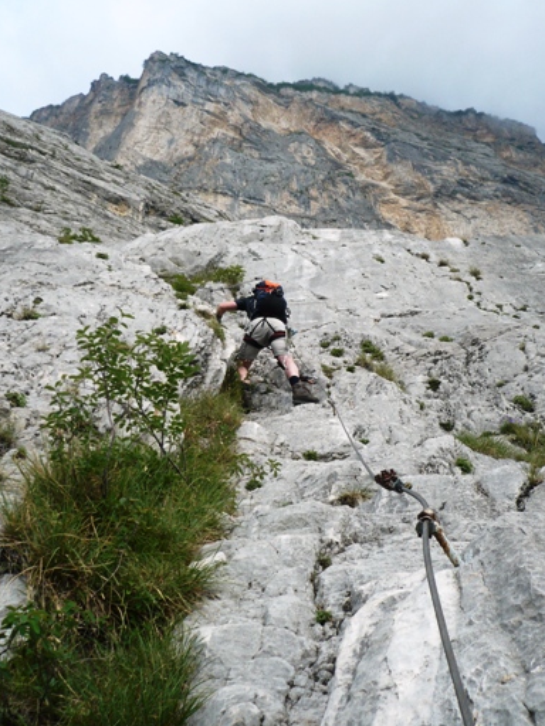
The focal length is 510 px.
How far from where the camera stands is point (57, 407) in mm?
6556

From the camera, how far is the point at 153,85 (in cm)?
7163

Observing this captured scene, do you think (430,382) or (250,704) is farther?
(430,382)

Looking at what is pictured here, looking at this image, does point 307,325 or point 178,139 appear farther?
point 178,139

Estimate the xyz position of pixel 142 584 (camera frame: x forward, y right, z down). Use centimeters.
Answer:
(368, -91, 156)

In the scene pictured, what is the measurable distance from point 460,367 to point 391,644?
28.8ft

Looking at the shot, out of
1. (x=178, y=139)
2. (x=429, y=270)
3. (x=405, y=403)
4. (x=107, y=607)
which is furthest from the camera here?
(x=178, y=139)

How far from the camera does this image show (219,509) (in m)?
5.47

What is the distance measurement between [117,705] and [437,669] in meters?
1.66

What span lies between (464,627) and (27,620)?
2382 millimetres

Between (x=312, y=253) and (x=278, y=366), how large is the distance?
702cm

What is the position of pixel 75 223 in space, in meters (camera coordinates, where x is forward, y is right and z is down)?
(18.73, -7.15, -5.12)

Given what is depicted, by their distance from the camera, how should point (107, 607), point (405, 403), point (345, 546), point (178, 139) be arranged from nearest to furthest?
point (107, 607), point (345, 546), point (405, 403), point (178, 139)

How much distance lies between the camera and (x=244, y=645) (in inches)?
138

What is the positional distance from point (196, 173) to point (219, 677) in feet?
222

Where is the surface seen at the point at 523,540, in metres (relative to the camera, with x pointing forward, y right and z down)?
(3.16, 1.56, 1.10)

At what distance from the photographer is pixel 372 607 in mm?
3352

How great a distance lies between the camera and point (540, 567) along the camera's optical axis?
2870 mm

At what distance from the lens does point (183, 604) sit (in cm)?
387

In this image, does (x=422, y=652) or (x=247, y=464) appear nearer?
(x=422, y=652)

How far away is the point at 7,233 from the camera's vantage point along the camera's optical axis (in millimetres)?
13568

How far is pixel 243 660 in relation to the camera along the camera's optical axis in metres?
3.39

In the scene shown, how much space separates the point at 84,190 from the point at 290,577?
21994 mm
